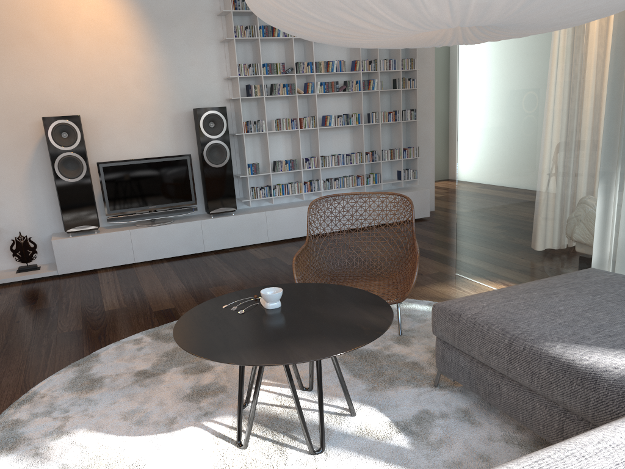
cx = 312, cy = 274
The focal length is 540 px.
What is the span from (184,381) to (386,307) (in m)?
1.12

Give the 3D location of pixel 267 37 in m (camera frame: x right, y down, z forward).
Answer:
(-0.42, -2.21, 5.02)

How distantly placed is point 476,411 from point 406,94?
4.56 m

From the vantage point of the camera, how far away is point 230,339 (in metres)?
1.92

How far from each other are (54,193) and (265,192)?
193cm

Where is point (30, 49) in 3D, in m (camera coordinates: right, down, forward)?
(-2.35, -1.88, 4.50)

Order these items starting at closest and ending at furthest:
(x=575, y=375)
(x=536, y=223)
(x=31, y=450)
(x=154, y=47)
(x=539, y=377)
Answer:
(x=575, y=375), (x=539, y=377), (x=31, y=450), (x=536, y=223), (x=154, y=47)

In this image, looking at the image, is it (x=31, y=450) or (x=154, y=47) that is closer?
(x=31, y=450)

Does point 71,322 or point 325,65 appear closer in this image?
point 71,322

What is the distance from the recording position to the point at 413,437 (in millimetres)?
2067

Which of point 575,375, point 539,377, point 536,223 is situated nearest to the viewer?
point 575,375

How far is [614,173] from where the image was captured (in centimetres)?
270

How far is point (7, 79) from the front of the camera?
448cm

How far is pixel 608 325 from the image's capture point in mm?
1899

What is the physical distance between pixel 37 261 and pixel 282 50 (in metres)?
3.07

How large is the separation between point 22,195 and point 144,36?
5.81 ft

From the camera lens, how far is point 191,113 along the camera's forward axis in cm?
513

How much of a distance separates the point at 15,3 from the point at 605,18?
4.33m

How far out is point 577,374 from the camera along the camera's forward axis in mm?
1682

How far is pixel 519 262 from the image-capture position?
3409mm

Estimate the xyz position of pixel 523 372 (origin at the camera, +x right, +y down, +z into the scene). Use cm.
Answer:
(73, 34, 187)

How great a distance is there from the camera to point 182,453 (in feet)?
6.77

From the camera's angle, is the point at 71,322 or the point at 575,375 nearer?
the point at 575,375
